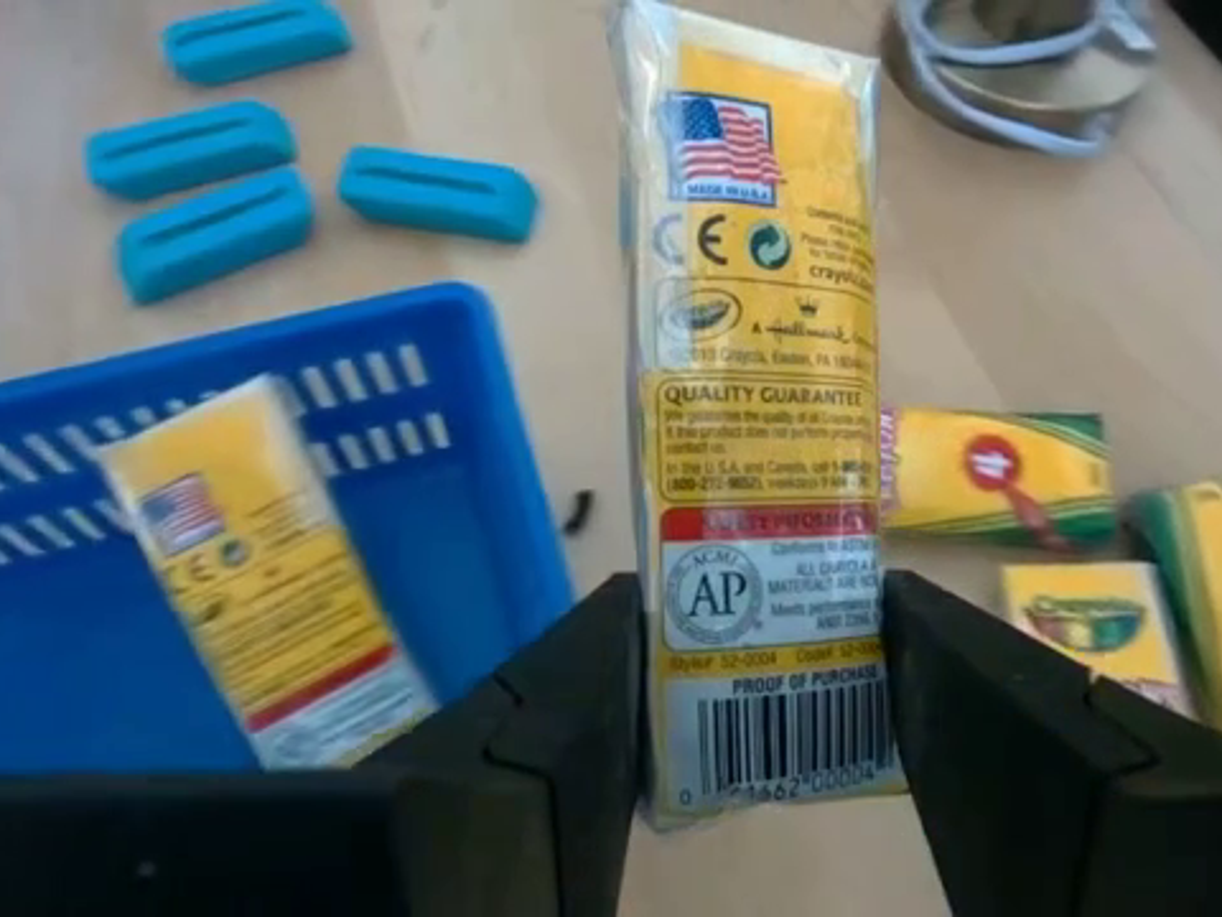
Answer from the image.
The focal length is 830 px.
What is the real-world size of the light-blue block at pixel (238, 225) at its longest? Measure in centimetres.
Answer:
5.5 centimetres
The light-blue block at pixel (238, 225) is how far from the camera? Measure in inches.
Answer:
9.4 inches
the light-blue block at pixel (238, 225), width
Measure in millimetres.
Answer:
23 millimetres
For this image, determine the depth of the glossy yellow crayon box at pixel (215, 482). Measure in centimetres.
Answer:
16.4 centimetres
